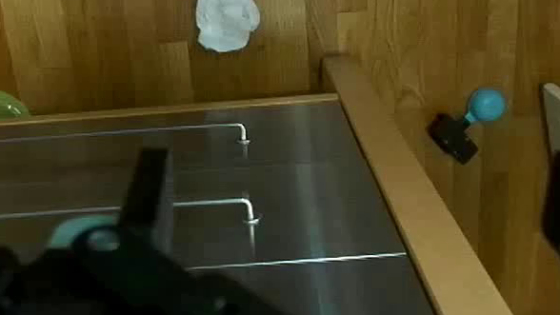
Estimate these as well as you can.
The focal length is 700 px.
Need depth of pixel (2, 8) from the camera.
Its depth is about 125.4 cm.
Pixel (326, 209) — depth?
Maybe 83.2 cm.
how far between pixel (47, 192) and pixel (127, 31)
About 48.7 cm, straight-line.
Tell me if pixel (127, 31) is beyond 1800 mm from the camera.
no
